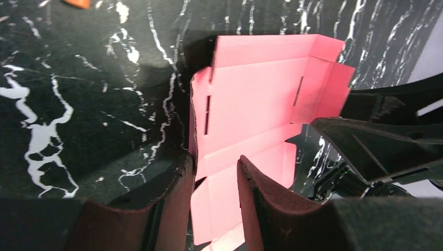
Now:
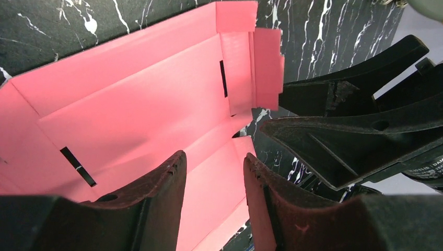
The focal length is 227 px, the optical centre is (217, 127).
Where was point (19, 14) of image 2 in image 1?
[77, 55]
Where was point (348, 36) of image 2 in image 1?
[381, 31]
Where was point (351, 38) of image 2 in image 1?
[385, 32]
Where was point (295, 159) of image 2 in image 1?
[317, 156]
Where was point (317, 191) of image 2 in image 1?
[338, 185]
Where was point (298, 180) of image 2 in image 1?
[318, 175]
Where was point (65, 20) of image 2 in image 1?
[112, 55]
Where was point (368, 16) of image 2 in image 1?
[406, 7]
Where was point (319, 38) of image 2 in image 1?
[350, 38]
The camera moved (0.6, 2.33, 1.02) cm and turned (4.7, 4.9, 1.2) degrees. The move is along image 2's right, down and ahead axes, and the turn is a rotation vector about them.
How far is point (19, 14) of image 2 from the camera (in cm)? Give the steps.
In image 1: (77, 55)
Lens distortion: small
Corrected for the turn = (77, 55) rotated by (-4.7, -4.9, -1.2) degrees = (51, 75)
Parallax in y = 75 - 14 = 61 px
Pixels from centre = 75 - 127 = -52 px
Depth = (focal length * move down - pixels from centre * move ahead) / parallax = (227 * 2.33 - (-52) * 1.02) / 61 = (528.91 - (-53.04)) / 61 = 581.95 / 61 = 9.5 cm
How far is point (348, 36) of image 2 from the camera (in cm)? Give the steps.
In image 1: (381, 31)
Lens distortion: small
Corrected for the turn = (381, 31) rotated by (-4.7, -4.9, -1.2) degrees = (347, 54)
Parallax in y = 54 - 36 = 18 px
Pixels from centre = 54 - 127 = -73 px
Depth = (focal length * move down - pixels from centre * move ahead) / parallax = (227 * 2.33 - (-73) * 1.02) / 18 = (528.91 - (-74.46)) / 18 = 603.37 / 18 = 33.5 cm
